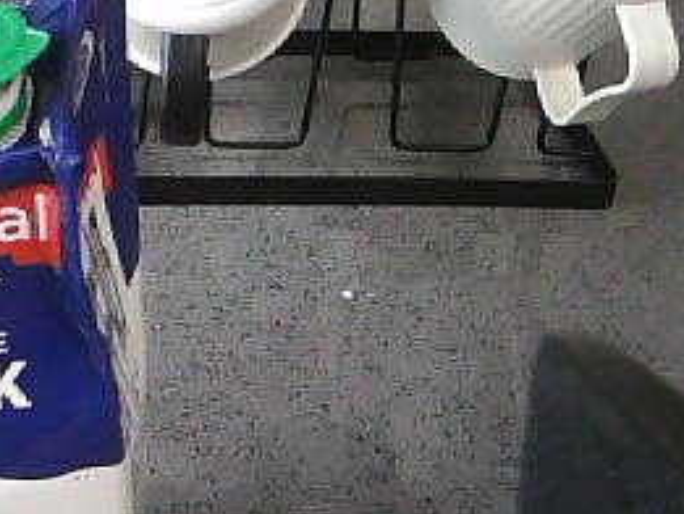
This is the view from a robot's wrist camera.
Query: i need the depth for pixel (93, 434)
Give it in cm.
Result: 26.4
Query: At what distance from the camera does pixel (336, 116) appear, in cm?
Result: 58.5
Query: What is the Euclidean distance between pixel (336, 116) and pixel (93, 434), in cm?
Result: 33.9
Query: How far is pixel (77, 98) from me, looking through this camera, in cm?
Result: 24.1
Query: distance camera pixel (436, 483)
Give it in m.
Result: 0.425
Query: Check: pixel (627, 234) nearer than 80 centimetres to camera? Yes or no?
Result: yes
